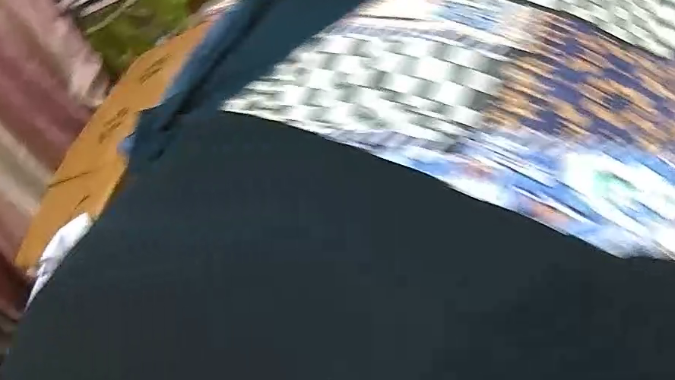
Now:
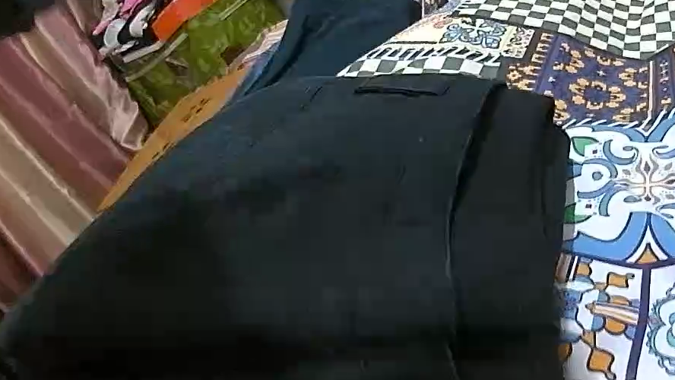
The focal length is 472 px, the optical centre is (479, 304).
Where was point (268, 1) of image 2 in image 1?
out of view
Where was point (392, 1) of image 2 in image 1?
out of view
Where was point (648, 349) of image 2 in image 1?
out of view
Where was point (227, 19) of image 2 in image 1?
out of view
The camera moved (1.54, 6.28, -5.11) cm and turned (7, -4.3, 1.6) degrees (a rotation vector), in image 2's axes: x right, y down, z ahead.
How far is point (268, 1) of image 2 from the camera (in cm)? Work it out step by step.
Match in image 1: out of view, so can't triangulate
Depth by eye ≈ 140.7 cm
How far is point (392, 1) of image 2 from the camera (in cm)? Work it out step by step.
Match in image 1: out of view, so can't triangulate
Depth by eye ≈ 50.7 cm
